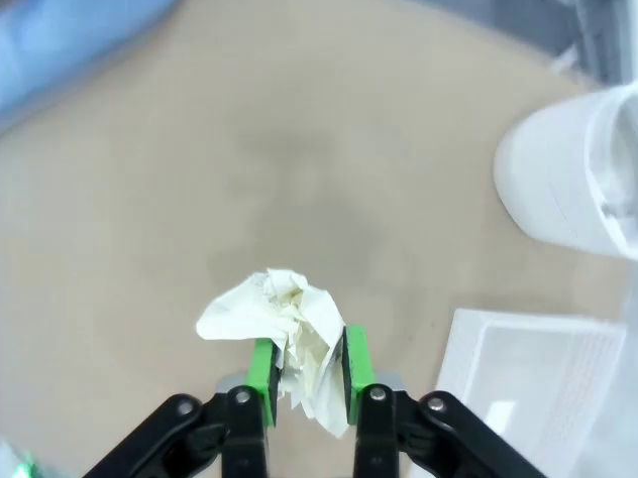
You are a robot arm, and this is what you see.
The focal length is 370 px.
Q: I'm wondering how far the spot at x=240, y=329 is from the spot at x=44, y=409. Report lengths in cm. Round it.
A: 41
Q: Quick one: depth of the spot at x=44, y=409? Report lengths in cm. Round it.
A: 33
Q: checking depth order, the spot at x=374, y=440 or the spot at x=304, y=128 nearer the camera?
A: spot at x=374, y=440
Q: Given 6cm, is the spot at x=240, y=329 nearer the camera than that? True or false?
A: False.
